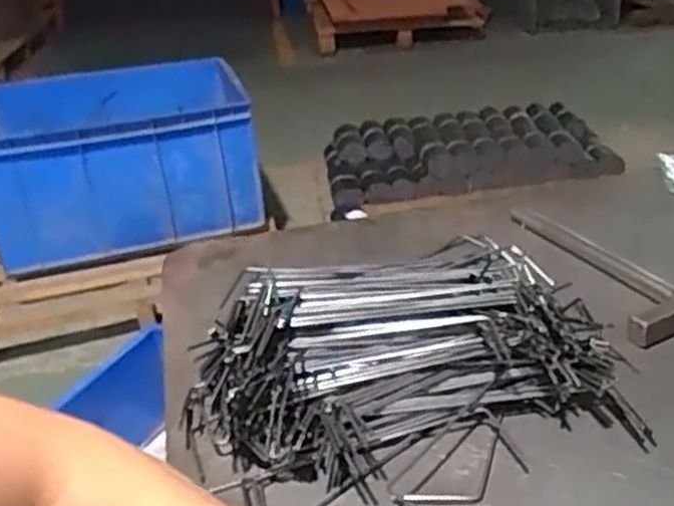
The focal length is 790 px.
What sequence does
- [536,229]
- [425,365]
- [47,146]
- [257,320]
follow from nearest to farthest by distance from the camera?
[425,365], [257,320], [536,229], [47,146]

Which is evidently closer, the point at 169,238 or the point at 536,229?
the point at 536,229

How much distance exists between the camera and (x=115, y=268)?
2107 millimetres

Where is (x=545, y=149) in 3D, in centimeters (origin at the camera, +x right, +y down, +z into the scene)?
(67.9, -33.8, 250.5)

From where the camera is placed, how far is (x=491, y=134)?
261.8cm

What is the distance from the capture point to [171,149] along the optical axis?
6.942 ft

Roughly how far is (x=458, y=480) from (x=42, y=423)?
0.925 feet

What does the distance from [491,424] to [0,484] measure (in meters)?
0.337

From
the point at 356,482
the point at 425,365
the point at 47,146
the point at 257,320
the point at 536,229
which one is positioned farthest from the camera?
the point at 47,146

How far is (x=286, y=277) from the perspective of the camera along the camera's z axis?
67.3cm

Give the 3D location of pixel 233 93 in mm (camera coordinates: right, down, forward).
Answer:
(-282, -443, 2249)

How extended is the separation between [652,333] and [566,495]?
0.584 feet

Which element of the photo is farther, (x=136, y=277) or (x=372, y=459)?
(x=136, y=277)

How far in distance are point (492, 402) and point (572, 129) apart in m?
2.089

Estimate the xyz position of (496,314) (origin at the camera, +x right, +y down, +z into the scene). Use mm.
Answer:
(121, 47, 588)

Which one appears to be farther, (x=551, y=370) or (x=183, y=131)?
(x=183, y=131)

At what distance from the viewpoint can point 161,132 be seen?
6.893ft

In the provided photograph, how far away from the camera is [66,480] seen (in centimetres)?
30.6

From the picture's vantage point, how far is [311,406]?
570 millimetres

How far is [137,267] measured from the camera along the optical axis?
2.101 meters

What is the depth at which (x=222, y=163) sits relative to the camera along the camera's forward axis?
2.143 meters

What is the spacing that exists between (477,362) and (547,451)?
0.273 ft
